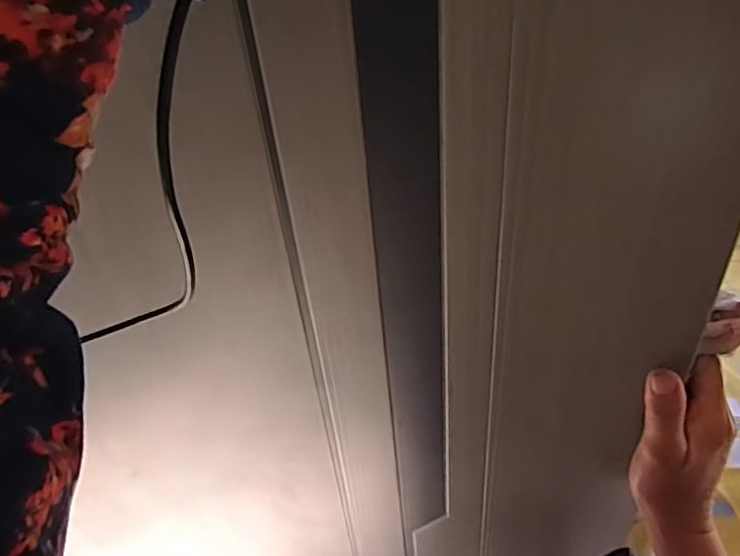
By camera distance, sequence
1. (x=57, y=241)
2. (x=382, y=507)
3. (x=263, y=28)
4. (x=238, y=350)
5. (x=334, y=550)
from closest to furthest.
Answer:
1. (x=57, y=241)
2. (x=263, y=28)
3. (x=238, y=350)
4. (x=382, y=507)
5. (x=334, y=550)

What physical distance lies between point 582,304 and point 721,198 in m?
0.100

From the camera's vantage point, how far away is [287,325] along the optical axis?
43.0 centimetres

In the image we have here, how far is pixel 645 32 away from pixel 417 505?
17.56 inches

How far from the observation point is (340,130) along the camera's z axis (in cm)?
31.6

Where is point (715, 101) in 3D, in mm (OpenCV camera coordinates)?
(158, -80, 257)

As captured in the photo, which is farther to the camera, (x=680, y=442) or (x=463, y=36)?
(x=680, y=442)

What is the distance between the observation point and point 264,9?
0.281m

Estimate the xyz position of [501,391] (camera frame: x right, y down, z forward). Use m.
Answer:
(0.094, 0.080, 0.425)

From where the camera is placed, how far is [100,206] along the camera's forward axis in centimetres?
41.5

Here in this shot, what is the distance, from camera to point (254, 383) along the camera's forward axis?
1.604 ft

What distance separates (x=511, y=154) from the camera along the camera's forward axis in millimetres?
302

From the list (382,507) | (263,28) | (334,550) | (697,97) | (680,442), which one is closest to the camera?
(697,97)

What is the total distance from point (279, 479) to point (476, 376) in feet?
0.811

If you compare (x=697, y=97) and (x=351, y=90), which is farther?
(x=351, y=90)

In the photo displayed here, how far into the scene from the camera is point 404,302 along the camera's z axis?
0.390 m

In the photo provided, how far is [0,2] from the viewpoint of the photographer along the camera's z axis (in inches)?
6.09

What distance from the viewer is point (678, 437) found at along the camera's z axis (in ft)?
1.241

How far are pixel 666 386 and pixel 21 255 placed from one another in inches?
14.02

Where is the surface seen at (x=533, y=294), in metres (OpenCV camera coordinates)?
(0.101, 0.010, 0.360)

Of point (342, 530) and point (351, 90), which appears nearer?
point (351, 90)

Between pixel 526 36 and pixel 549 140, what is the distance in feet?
0.178

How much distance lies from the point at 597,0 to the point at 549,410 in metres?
0.284
